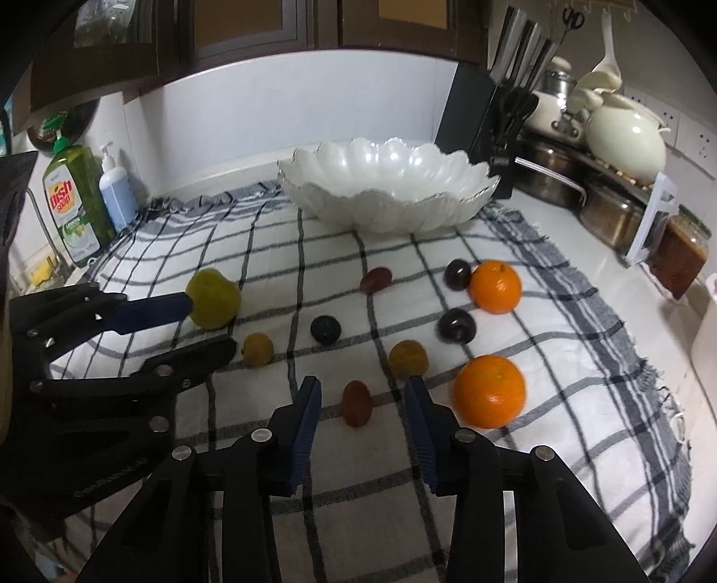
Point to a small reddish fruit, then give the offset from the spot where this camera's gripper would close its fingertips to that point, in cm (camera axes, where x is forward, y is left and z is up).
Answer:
[357,402], offset (2.4, 0.4, -1.7)

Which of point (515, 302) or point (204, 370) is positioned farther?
point (515, 302)

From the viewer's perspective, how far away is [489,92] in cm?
26.5

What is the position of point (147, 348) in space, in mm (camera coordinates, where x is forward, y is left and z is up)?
(189, 191, -35)

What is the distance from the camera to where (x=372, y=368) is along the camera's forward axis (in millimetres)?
182

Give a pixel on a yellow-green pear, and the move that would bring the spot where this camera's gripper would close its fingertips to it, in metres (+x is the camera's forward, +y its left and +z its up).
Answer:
[213,298], offset (0.054, 0.112, 0.044)

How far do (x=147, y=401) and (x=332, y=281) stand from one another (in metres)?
0.190

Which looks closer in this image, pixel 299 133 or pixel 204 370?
pixel 204 370

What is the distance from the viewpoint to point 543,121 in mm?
334

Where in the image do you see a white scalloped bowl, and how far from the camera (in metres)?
(385, 184), 0.401 metres

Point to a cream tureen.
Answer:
[625, 139]

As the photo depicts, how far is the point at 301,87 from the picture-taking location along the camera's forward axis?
0.354 meters

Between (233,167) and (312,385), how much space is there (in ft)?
1.529

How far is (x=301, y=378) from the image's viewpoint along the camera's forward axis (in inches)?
6.94

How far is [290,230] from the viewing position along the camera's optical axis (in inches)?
12.44

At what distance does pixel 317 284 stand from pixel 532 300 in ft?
0.665

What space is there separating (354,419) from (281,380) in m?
0.058

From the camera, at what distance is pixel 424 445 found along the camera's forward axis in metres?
0.083

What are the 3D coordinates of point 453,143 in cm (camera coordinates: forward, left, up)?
(39.1, -15.5, 28.0)

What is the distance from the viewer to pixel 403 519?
0.112m

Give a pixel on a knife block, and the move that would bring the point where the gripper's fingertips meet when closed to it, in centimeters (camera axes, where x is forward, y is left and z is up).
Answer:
[474, 130], offset (20.1, -16.9, 30.6)

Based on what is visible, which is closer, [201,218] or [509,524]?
[509,524]

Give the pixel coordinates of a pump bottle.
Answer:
[117,189]
